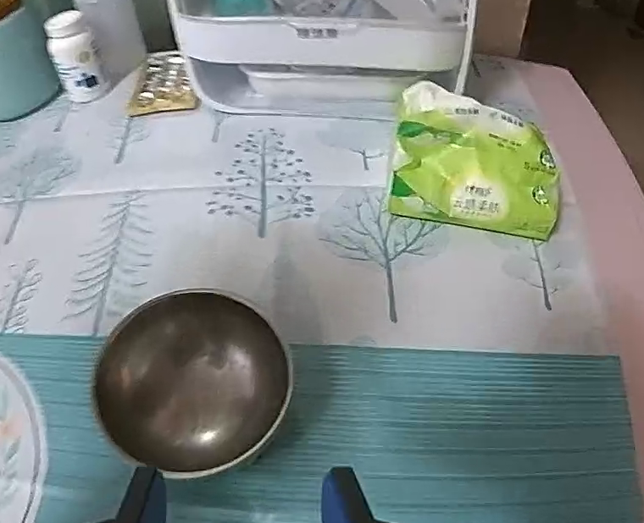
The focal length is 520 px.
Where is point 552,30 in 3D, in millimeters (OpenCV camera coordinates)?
(1127, -1140, 2149)

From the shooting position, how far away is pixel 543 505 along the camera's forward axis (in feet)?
0.875

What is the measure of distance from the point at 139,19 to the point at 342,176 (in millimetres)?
371

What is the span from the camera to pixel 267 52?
0.395 metres

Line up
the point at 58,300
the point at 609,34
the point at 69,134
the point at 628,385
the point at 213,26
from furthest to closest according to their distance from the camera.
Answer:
the point at 609,34, the point at 69,134, the point at 213,26, the point at 58,300, the point at 628,385

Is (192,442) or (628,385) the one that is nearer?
(192,442)

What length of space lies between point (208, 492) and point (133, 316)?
112 mm

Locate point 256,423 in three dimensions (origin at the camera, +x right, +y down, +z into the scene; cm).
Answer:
(-3.2, 8.1, 24.9)

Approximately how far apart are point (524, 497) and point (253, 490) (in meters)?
0.163

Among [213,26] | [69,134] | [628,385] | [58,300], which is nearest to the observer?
[628,385]

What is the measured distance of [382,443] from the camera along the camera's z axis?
29.1 cm

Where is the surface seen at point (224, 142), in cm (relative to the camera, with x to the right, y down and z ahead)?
(-8.5, -10.9, 45.3)

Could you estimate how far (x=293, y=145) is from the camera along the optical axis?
448mm

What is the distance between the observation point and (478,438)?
0.293 meters

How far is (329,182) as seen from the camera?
41.9 centimetres

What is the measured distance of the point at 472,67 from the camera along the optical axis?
0.537 metres

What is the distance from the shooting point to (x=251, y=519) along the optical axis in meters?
0.262

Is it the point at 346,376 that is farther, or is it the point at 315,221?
the point at 315,221

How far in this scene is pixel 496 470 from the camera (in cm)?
28.0

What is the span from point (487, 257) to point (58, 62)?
0.452 metres

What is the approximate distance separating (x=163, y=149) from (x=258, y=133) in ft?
0.288

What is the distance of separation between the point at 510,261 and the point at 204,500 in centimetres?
27.2
